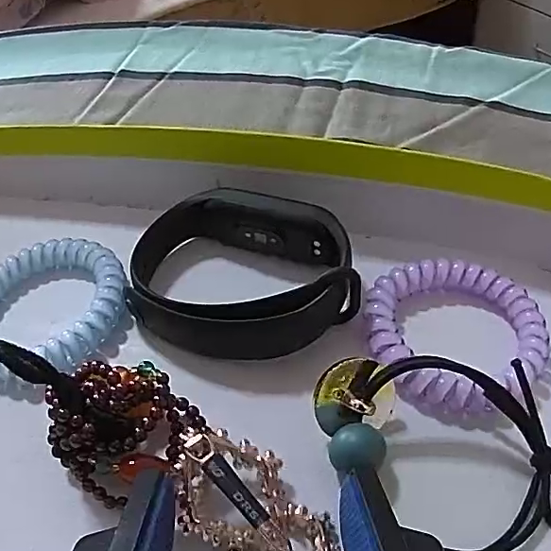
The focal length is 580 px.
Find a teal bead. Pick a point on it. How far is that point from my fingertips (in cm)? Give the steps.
Where the fingertips would meet: at (257, 501), depth ≈ 12.9 cm
Teal bead: at (359, 446), depth ≈ 13.0 cm
Ahead = object depth − fingertip depth = 13.0 − 12.9 = 0.1 cm
Right of the fingertips ≈ 2.3 cm
Down from the fingertips ≈ -1.2 cm
Straight-line distance = √(ahead² + right² + down²) = √(0.1² + 2.3² + (-1.2)²) = 2.6 cm
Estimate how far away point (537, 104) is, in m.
0.234
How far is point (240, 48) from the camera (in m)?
0.275
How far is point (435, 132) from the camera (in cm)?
22.4
